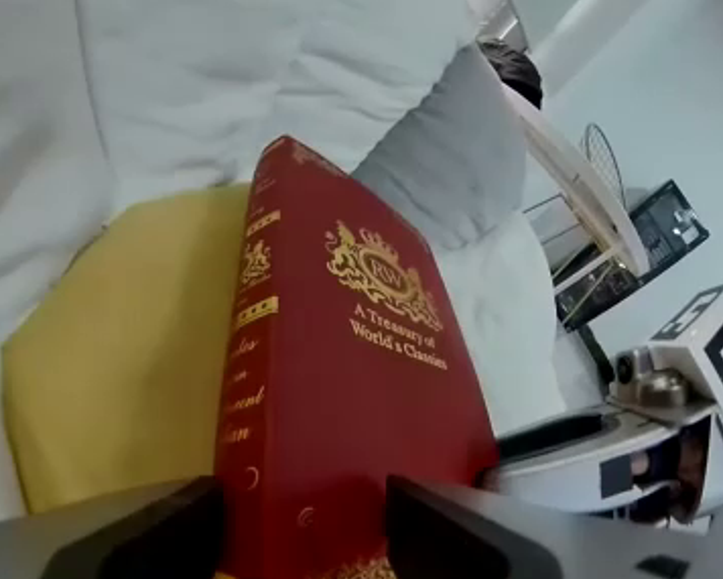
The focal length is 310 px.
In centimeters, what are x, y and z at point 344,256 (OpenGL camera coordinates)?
(-0.8, 1.5, -14.5)

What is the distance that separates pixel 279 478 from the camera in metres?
0.077

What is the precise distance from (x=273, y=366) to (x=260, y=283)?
3.4 centimetres

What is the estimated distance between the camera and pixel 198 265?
0.164 meters

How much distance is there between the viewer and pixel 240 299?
11.1 centimetres

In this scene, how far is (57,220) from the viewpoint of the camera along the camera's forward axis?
0.107 m

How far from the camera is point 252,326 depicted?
0.104 m

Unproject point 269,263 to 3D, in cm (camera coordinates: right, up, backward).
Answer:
(-3.6, 1.1, -11.7)

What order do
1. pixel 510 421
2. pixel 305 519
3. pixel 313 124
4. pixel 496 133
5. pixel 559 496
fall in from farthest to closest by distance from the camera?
1. pixel 496 133
2. pixel 510 421
3. pixel 313 124
4. pixel 559 496
5. pixel 305 519

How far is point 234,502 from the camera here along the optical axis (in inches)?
2.81

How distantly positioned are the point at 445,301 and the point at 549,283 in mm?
363

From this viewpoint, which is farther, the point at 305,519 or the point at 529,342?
the point at 529,342

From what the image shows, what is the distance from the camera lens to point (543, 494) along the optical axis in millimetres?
127

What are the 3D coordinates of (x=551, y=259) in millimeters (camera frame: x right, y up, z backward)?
(1401, 250, -2176)

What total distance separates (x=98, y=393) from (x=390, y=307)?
5.48 inches

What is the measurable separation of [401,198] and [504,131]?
0.643ft

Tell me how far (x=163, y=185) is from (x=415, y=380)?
0.203 m

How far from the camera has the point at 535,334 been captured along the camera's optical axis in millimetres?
415

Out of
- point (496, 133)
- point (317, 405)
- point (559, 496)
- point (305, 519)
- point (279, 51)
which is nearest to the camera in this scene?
point (305, 519)

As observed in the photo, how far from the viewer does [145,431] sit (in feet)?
0.321

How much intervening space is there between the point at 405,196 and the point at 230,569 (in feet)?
1.232

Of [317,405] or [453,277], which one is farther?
[453,277]

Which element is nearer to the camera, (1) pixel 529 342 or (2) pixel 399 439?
(2) pixel 399 439
